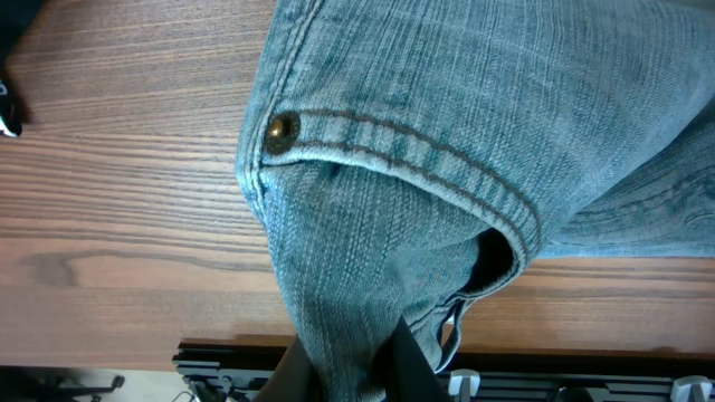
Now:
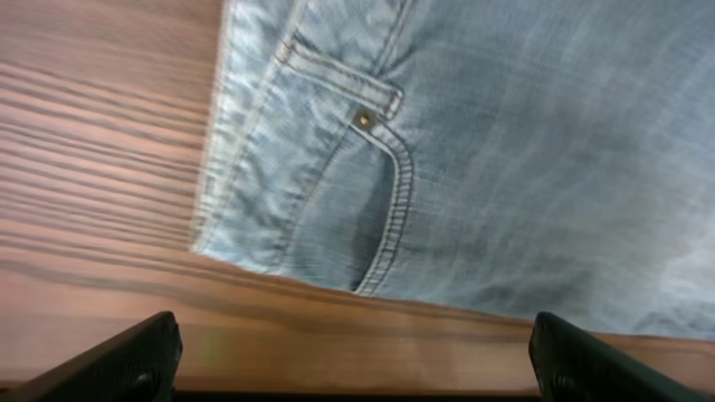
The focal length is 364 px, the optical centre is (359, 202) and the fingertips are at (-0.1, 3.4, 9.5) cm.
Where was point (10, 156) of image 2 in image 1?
[172, 190]
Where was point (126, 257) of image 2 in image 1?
[247, 246]
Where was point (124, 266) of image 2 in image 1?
[248, 253]
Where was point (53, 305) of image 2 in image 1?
[216, 284]
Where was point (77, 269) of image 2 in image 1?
[221, 258]
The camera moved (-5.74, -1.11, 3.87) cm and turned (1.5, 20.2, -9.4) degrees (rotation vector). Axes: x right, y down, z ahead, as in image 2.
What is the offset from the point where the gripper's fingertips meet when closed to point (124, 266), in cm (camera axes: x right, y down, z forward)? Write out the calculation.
In image 1: (248, 253)
Lens distortion: small
Without the rotation = (248, 253) rotated by (-1.5, -20.2, 9.4) degrees = (73, 239)
Parallax in x = 73 - 124 = -51 px
Pixels from centre = 73 - 359 = -286 px
Depth = (focal length * move right - pixels from centre * move ahead) / parallax = (364 * (-5.74) - (-286) * 3.87) / (-51) = (-2089.36 - (-1106.82)) / (-51) = -982.54 / (-51) = 19.3 cm
Right of the camera = (x - centre x) * depth / focal length = (124 - 359) * 19.3 / 364 = -12.5 cm
Down from the camera = (y - centre y) * depth / focal length = (266 - 202) * 19.3 / 364 = 3.4 cm
From the fingertips = (right, down, depth) - fingertips = (-12.5, 3.4, 19.3) - (-0.1, 3.4, 9.5) = (-12.4, 0.0, 9.8) cm
Would the fingertips close on that exact spot? no
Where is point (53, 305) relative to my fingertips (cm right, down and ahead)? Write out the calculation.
In image 1: (216, 284)
Lens distortion: small
Without the rotation = (216, 284) rotated by (-1.5, -20.2, 9.4) degrees = (17, 273)
Parallax in x = 17 - 53 = -36 px
Pixels from centre = 17 - 359 = -342 px
Depth = (focal length * move right - pixels from centre * move ahead) / parallax = (364 * (-5.74) - (-342) * 3.87) / (-36) = (-2089.36 - (-1323.54)) / (-36) = -765.82 / (-36) = 21.3 cm
Right of the camera ~ -18.2 cm
Down from the camera ~ 6.2 cm
From the fingertips = (right, down, depth) - fingertips = (-18.2, 6.2, 21.3) - (-0.1, 3.4, 9.5) = (-18.1, 2.8, 11.8) cm
Would the fingertips close on that exact spot? no
